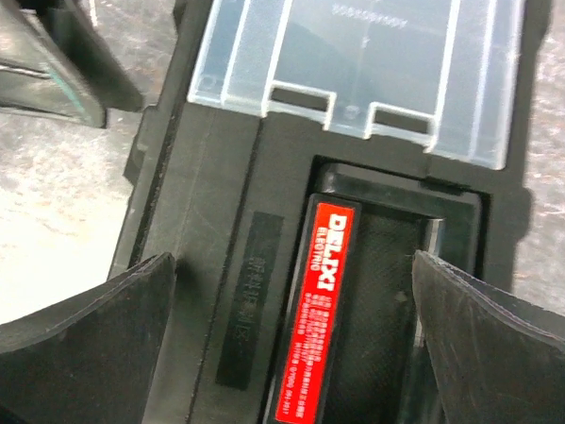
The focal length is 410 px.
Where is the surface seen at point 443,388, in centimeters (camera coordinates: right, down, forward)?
(4.7, 5.2, 11.7)

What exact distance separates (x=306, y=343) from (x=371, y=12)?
0.484ft

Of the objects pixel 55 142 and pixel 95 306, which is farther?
pixel 55 142

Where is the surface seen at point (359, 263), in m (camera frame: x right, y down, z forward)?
(0.034, 0.023, 0.179)

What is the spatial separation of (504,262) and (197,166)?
0.437 feet

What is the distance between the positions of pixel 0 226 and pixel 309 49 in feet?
1.095

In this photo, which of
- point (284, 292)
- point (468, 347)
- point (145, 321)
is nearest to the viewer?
point (468, 347)

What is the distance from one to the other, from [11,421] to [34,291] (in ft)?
1.114

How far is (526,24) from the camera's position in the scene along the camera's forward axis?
186 millimetres

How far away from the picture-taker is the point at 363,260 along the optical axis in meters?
0.179

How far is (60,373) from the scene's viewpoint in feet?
0.261

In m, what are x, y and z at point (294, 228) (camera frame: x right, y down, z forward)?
(0.005, 0.007, 0.165)

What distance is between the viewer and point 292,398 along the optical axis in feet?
0.507

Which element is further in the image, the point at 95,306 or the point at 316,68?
the point at 316,68

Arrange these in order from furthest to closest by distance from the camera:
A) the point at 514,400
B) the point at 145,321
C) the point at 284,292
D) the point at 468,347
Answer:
the point at 284,292 → the point at 145,321 → the point at 468,347 → the point at 514,400

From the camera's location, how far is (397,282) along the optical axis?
18.0 cm

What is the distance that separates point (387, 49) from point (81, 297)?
0.156m

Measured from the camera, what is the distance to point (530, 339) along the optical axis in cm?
7.3

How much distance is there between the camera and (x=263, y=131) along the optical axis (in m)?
0.172

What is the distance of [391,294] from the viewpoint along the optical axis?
0.587 feet

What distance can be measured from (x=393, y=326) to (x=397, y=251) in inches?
1.29

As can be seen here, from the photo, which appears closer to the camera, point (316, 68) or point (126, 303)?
point (126, 303)

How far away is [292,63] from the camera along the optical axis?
17.8cm
